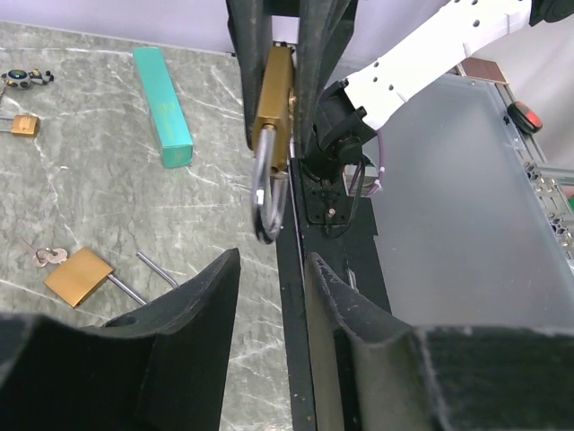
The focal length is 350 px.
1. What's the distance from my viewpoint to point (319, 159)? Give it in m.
0.506
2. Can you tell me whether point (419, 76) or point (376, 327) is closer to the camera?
point (376, 327)
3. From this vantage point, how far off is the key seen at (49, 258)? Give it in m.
0.395
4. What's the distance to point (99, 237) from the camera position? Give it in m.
0.429
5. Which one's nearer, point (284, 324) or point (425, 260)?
point (284, 324)
